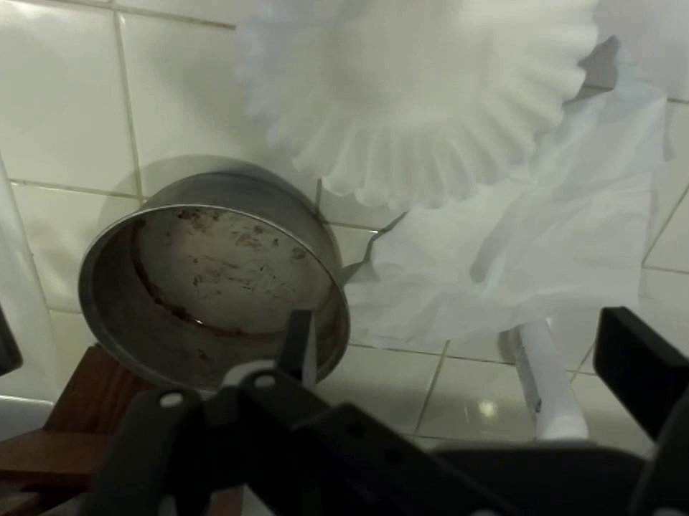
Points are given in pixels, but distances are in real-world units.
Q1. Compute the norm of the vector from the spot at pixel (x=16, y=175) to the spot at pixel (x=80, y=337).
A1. 14.6 cm

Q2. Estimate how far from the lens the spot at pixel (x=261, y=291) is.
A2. 37.9 cm

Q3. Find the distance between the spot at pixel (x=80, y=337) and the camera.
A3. 42.5 cm

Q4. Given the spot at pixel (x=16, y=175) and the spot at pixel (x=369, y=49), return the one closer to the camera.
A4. The spot at pixel (x=369, y=49)

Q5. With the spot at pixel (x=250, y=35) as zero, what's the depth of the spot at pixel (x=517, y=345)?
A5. 11.8 cm

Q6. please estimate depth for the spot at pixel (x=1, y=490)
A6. 29.7 cm

